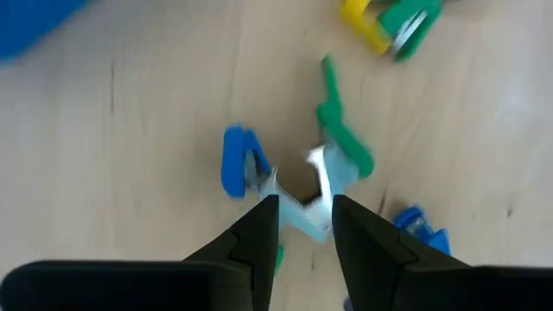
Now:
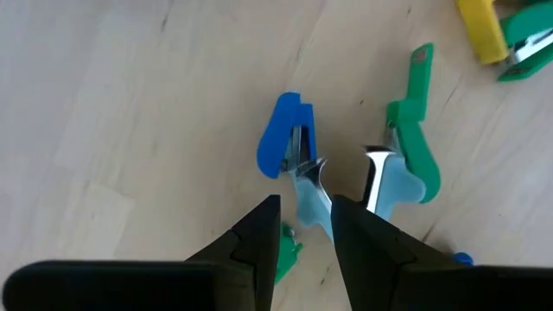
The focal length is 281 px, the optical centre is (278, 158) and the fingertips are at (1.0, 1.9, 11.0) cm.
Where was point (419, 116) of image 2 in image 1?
[340, 111]
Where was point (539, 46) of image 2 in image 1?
[411, 29]
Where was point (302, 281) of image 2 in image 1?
[293, 267]
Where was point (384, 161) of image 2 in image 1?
[323, 156]
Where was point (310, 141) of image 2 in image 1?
[261, 159]
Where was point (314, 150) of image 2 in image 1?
[266, 165]
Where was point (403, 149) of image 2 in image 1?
[336, 141]
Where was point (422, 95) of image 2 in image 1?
[336, 96]
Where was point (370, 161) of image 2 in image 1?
[312, 163]
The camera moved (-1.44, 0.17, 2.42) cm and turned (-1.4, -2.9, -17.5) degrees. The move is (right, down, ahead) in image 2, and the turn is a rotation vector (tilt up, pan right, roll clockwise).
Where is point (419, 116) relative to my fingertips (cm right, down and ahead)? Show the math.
In image 1: (340, 111)
Lens distortion: small
With the camera's turn undone = (340, 111) rotated by (1.4, 2.9, 17.5) degrees = (368, 127)
Shift in x = 368 - 419 = -51 px
Pixels from centre = 368 - 278 = 90 px
Depth = (focal length * move right - pixels from centre * move ahead) / shift = (281 * (-1.44) - 90 * 2.42) / (-51) = (-404.64 - 217.8) / (-51) = -622.44 / (-51) = 12.2 cm
Right of the camera = (x - centre x) * depth / focal length = (419 - 278) * 12.2 / 281 = 6.1 cm
Down from the camera = (y - centre y) * depth / focal length = (116 - 158) * 12.2 / 281 = -1.8 cm
From the fingertips = (right, down, depth) - fingertips = (6.1, -1.8, 12.2) - (1.0, 1.9, 11.0) = (5.1, -3.7, 1.2) cm
Between the fingers? no
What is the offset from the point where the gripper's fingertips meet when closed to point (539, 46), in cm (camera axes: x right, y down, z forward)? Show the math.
In image 1: (411, 29)
Lens distortion: small
With the camera's turn undone = (411, 29) rotated by (1.4, 2.9, 17.5) degrees = (466, 67)
Shift in x = 466 - 539 = -73 px
Pixels from centre = 466 - 278 = 188 px
Depth = (focal length * move right - pixels from centre * move ahead) / shift = (281 * (-1.44) - 188 * 2.42) / (-73) = (-404.64 - 454.96) / (-73) = -859.6 / (-73) = 11.8 cm
Right of the camera ~ 11.1 cm
Down from the camera ~ -4.8 cm
From the fingertips = (right, down, depth) - fingertips = (11.1, -4.8, 11.8) - (1.0, 1.9, 11.0) = (10.1, -6.7, 0.8) cm
Between the fingers? no
